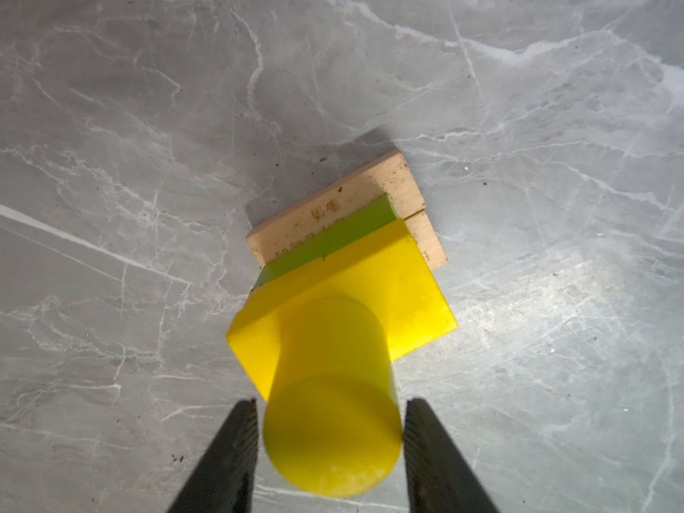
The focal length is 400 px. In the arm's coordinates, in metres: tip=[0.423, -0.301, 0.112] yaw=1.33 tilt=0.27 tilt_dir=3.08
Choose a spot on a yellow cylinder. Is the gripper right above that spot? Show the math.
Yellow cylinder: pixel (331, 421)
Going straight down, the gripper lands at: (328, 427)
Error right in the image ≈ 0.001 m
Error up in the image ≈ 0.009 m
Image right, in the arm's axes = (cos(yaw), sin(yaw)) = (cos(1.33), sin(1.33)) = (0.238, 0.971)
Image up, in the arm's axes = (-sin(yaw), cos(yaw)) = (-0.971, 0.238)
Move = error right × image right + error up × image up = 0.001 × (0.238, 0.971) + 0.009 × (-0.971, 0.238) = (-0.009, 0.003) m
Target = tip + move = (0.423, -0.301) + (-0.009, 0.003) = (0.414, -0.298) m
Distance to move = √((-0.009)² + 0.003²) = 0.009 m
Lined up (within 0.02 m)? 0.009 < 0.02, so yes
